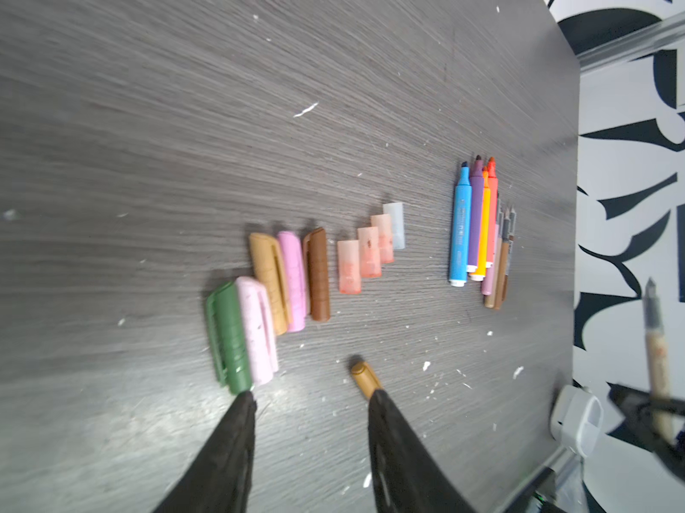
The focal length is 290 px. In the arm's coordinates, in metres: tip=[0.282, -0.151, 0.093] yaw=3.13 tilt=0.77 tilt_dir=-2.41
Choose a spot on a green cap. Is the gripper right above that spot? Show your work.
Green cap: pixel (224, 317)
Spot straight below the gripper: (226, 349)
Error right in the image ≈ -0.001 m
Error up in the image ≈ 0.016 m
Image right, in the arm's axes = (cos(yaw), sin(yaw)) = (cos(3.13), sin(3.13)) = (-1.000, 0.012)
Image up, in the arm's axes = (-sin(yaw), cos(yaw)) = (-0.012, -1.000)
Move = error right * image right + error up * image up = -0.001 * (-1.000, 0.012) + 0.016 * (-0.012, -1.000) = (0.001, -0.016) m
Goal = tip + move = (0.282, -0.151) + (0.001, -0.016) = (0.283, -0.167) m
Distance to move = sqrt(0.001^2 + (-0.016)^2) = 0.016 m
Lined up (within 0.02 m)? 0.016 < 0.02, so yes
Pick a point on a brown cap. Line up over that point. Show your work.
Brown cap: pixel (315, 244)
Spot straight below the gripper: (226, 349)
Error right in the image ≈ 0.059 m
Error up in the image ≈ 0.054 m
Image right, in the arm's axes = (cos(yaw), sin(yaw)) = (cos(3.13), sin(3.13)) = (-1.000, 0.012)
Image up, in the arm's axes = (-sin(yaw), cos(yaw)) = (-0.012, -1.000)
Move = error right * image right + error up * image up = 0.059 * (-1.000, 0.012) + 0.054 * (-0.012, -1.000) = (-0.060, -0.053) m
Goal = tip + move = (0.282, -0.151) + (-0.060, -0.053) = (0.222, -0.204) m
Distance to move = sqrt((-0.060)^2 + (-0.053)^2) = 0.080 m
Lined up before moving (within 0.02 m)? 0.080 >= 0.02, so no
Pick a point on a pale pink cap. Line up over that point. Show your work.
Pale pink cap: pixel (346, 246)
Spot straight below the gripper: (226, 349)
Error right in the image ≈ 0.086 m
Error up in the image ≈ 0.052 m
Image right, in the arm's axes = (cos(yaw), sin(yaw)) = (cos(3.13), sin(3.13)) = (-1.000, 0.012)
Image up, in the arm's axes = (-sin(yaw), cos(yaw)) = (-0.012, -1.000)
Move = error right * image right + error up * image up = 0.086 * (-1.000, 0.012) + 0.052 * (-0.012, -1.000) = (-0.087, -0.051) m
Goal = tip + move = (0.282, -0.151) + (-0.087, -0.051) = (0.195, -0.202) m
Distance to move = sqrt((-0.087)^2 + (-0.051)^2) = 0.101 m
Lined up before moving (within 0.02 m)? 0.101 >= 0.02, so no
